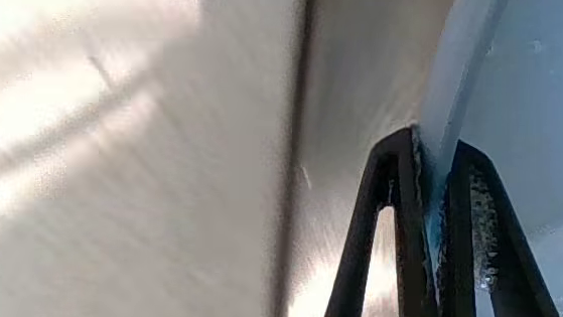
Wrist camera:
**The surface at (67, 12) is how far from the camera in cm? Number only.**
22.9

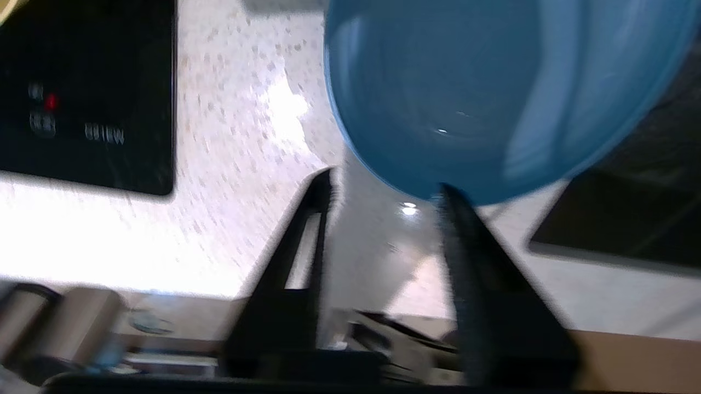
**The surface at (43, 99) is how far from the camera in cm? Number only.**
18.2

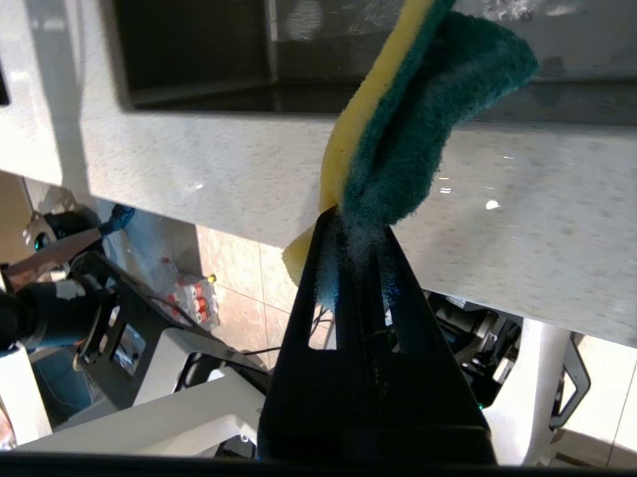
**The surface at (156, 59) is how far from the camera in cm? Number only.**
43.2

